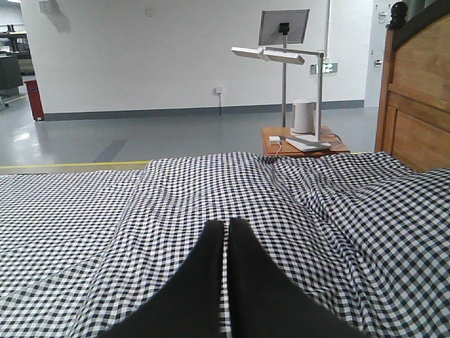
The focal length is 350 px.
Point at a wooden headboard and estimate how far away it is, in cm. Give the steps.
Pixel: (413, 128)
Endpoints: (412, 19), (412, 167)
Size in pixels = 167 − 19 = 148 px
Physical size ≈ 51.5 cm
Distance from the camera = focal length × physical size / size in pixels = 350 × 51.5 / 148 = 121.8 cm
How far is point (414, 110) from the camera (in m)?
1.23
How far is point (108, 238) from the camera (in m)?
1.02
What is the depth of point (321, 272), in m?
0.74
